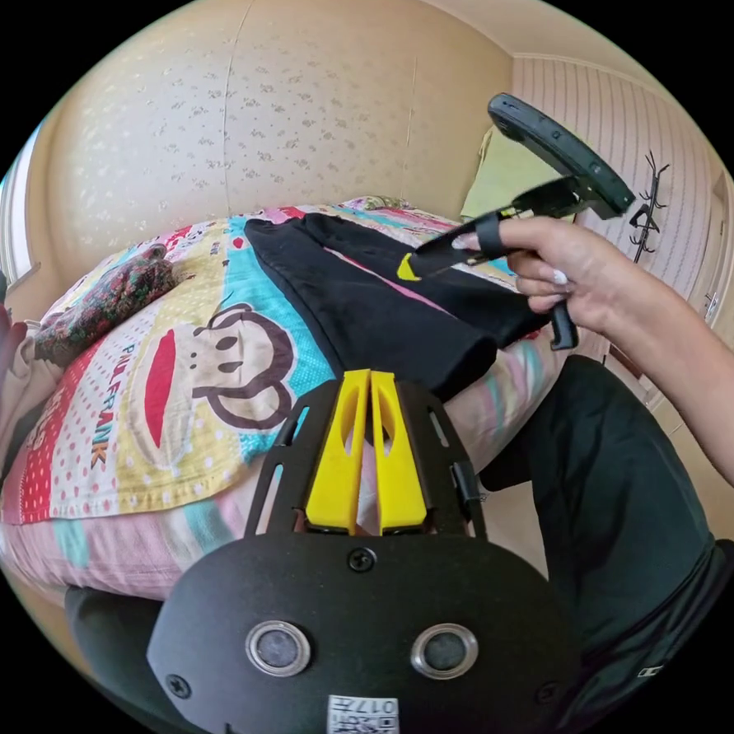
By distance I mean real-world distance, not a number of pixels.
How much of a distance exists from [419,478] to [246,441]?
0.162 m

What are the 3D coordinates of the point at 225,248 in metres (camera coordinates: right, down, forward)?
(-0.470, -0.399, 0.642)

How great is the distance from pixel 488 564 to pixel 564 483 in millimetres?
443

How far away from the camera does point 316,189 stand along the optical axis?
1.514m

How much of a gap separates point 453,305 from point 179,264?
0.756m

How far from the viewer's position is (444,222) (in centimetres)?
134.5

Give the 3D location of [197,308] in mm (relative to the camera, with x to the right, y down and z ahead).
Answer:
(-301, -108, 347)

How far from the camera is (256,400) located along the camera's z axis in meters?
0.212

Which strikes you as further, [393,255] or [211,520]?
[393,255]

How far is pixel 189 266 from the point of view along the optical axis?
1.717ft

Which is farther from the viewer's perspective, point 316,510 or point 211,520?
point 211,520

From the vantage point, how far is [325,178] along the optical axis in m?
1.484

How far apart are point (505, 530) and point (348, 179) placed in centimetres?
248.0

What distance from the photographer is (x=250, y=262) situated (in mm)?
542

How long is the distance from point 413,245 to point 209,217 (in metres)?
1.555

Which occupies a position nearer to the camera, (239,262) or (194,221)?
(239,262)

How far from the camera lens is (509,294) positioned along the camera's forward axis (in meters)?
0.336

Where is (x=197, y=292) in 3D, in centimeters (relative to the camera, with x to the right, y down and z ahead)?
(-35.4, -16.1, 40.2)

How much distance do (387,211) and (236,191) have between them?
1120 millimetres

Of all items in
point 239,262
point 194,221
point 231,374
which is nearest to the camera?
point 231,374

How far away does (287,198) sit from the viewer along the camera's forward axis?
1.470m

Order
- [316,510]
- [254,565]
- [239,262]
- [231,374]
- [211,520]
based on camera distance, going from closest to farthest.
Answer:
[254,565] → [316,510] → [211,520] → [231,374] → [239,262]

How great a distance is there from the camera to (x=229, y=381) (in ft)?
0.759
